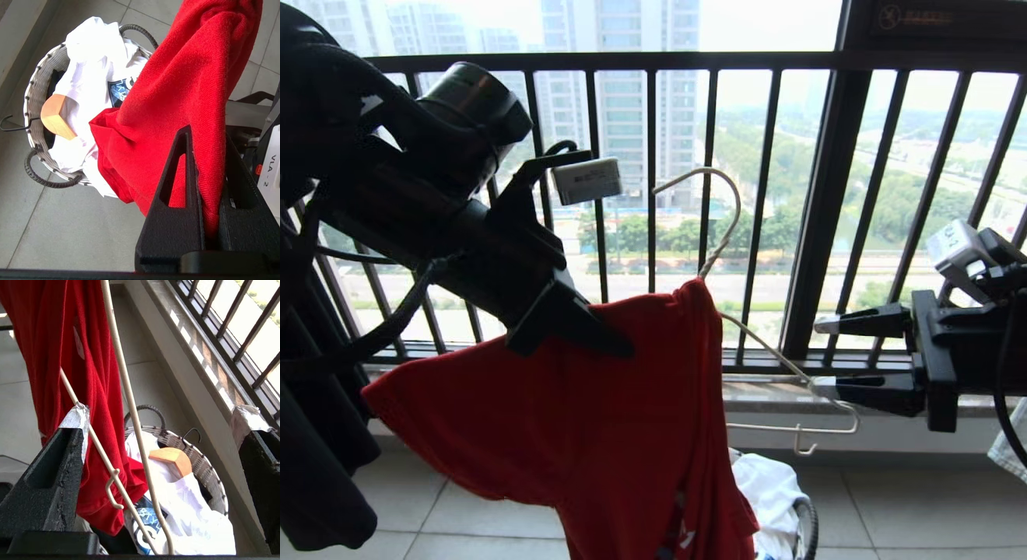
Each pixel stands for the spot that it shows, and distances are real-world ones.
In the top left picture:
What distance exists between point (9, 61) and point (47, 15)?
0.24 m

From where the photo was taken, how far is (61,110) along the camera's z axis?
2.159ft

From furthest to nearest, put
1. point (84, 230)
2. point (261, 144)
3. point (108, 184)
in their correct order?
1. point (84, 230)
2. point (108, 184)
3. point (261, 144)

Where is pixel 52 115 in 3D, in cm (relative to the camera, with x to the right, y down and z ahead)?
(-20.8, -6.0, 65.2)

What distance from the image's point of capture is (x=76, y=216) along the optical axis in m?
0.96

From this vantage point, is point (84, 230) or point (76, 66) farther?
point (84, 230)

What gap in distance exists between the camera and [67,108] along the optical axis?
670mm

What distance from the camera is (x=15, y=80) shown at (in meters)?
1.00

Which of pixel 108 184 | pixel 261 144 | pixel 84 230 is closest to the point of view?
pixel 261 144

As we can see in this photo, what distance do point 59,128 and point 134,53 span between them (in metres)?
0.26

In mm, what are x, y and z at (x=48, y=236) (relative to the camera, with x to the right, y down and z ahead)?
(-323, 346, 955)

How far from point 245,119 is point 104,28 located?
1.542 ft

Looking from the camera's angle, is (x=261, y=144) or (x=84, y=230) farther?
(x=84, y=230)

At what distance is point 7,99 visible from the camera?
100.7 centimetres

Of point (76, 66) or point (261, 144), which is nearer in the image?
point (261, 144)

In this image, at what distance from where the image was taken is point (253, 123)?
733mm

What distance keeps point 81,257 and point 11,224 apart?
27.2 cm

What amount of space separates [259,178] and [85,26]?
54.7 cm

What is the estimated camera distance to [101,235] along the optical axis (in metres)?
0.95

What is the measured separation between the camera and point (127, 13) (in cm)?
107.3

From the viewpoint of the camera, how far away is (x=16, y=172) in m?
0.98

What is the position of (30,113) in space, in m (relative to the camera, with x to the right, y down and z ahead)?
(-0.263, -0.064, 0.665)

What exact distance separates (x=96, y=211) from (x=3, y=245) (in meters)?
0.33
